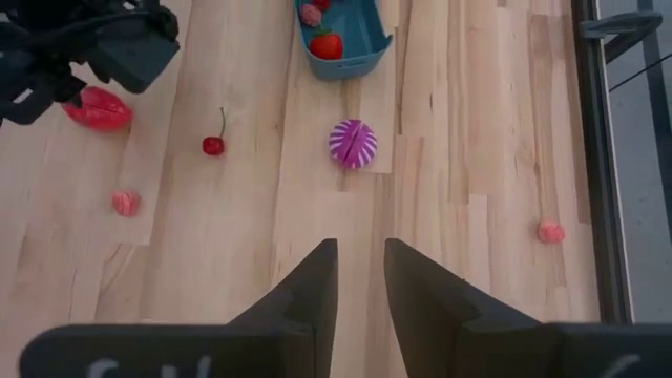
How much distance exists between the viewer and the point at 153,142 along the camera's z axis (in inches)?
16.03

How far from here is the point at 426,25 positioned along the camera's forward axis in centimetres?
46.1

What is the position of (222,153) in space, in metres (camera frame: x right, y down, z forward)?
(-0.134, -0.046, 0.409)

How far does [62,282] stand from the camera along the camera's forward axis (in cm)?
37.0

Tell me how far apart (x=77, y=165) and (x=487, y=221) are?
0.50 m

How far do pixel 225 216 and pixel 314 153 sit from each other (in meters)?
0.13

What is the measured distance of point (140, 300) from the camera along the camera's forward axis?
0.37 m

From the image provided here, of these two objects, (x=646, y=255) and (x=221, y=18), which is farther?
(x=646, y=255)

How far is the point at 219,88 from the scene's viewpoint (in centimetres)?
42.6

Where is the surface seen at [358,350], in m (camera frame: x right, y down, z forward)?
(0.028, 0.175, 0.374)

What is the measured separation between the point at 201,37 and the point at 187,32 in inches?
0.77

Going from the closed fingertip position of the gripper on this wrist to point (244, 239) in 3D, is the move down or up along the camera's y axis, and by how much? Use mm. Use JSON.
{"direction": "down", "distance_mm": 37}

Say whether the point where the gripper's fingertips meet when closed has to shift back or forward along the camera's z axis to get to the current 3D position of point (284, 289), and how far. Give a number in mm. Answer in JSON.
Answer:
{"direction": "back", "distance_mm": 39}

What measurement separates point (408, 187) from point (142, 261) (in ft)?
1.05

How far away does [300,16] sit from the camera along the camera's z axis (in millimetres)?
433

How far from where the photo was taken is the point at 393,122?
1.411 feet

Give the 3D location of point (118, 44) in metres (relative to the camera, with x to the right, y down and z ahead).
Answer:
(-0.172, -0.118, 0.268)

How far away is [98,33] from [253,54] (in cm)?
20.4

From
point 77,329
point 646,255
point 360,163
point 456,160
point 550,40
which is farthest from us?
point 646,255

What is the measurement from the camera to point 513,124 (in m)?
0.44

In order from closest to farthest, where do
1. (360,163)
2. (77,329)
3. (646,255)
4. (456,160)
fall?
(77,329)
(360,163)
(456,160)
(646,255)

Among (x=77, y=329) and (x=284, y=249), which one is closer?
(x=77, y=329)

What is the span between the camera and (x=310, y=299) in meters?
0.07

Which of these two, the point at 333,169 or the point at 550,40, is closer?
the point at 333,169

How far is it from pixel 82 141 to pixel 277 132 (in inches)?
9.19

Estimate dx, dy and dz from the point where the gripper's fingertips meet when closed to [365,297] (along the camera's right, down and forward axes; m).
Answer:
(0.027, 0.102, 0.276)

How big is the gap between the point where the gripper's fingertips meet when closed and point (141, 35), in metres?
0.28
